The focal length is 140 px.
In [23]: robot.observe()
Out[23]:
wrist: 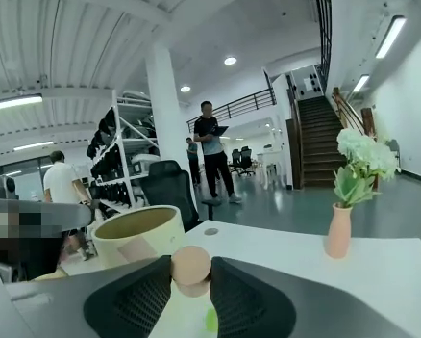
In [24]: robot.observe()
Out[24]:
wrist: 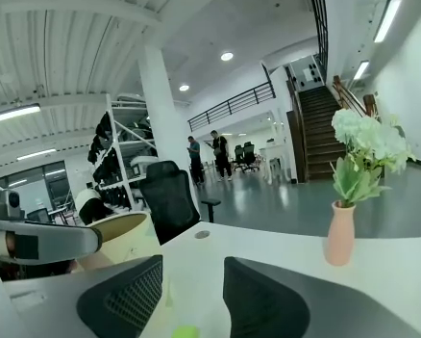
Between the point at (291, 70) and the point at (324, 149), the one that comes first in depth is the point at (324, 149).
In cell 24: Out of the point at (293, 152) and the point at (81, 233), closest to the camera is the point at (81, 233).
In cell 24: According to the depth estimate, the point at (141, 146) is 1.8 metres from the camera.
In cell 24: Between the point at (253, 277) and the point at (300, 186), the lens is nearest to the point at (253, 277).
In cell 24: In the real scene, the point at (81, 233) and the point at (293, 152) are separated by 2.8 metres, point to point.
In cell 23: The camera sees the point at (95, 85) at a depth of 2.1 metres.
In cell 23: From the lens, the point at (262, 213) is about 1.9 metres away.
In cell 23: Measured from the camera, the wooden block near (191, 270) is 0.1 metres away.
